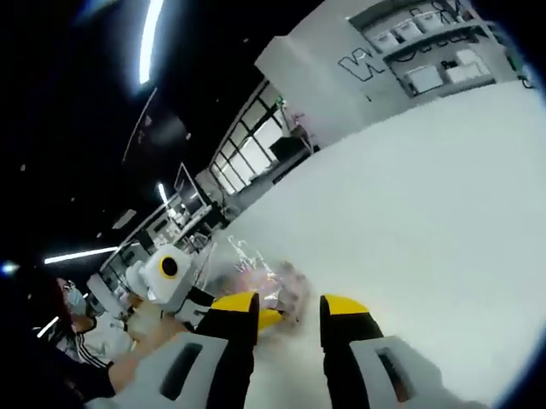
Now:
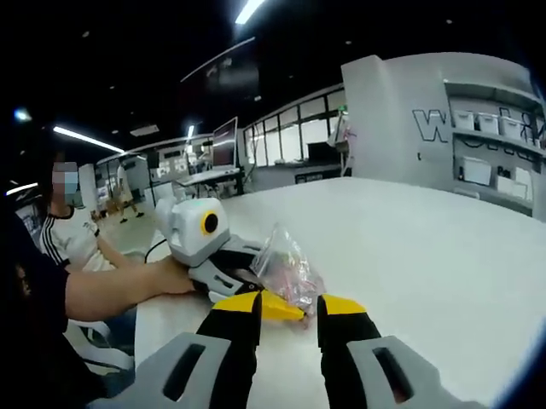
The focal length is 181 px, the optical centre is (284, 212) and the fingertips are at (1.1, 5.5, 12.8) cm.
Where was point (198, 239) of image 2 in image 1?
[166, 286]
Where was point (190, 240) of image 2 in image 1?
[160, 290]
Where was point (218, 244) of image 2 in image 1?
[190, 281]
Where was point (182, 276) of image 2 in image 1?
[176, 323]
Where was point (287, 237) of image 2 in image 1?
[242, 244]
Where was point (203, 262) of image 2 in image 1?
[183, 303]
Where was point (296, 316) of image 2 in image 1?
[278, 316]
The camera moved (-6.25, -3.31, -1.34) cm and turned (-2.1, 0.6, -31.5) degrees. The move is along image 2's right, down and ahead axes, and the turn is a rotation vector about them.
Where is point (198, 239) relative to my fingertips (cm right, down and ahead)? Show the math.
Match in image 1: (166, 286)
Lens distortion: too large to triangulate
Depth ≈ 17.6 cm
Right of the camera ≈ -9.2 cm
Down from the camera ≈ 2.9 cm
Offset = (right, down, depth) - fingertips = (-9.2, 2.9, 17.6) - (1.1, 5.5, 12.8) = (-10.3, -2.6, 4.8) cm
Is that point where the fingertips would close? no
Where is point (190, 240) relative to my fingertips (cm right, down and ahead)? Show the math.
Match in image 1: (160, 290)
Lens distortion: too large to triangulate
Depth ≈ 16.9 cm
Right of the camera ≈ -9.8 cm
Down from the camera ≈ 2.9 cm
Offset = (right, down, depth) - fingertips = (-9.8, 2.9, 16.9) - (1.1, 5.5, 12.8) = (-10.9, -2.6, 4.1) cm
Is that point where the fingertips would close? no
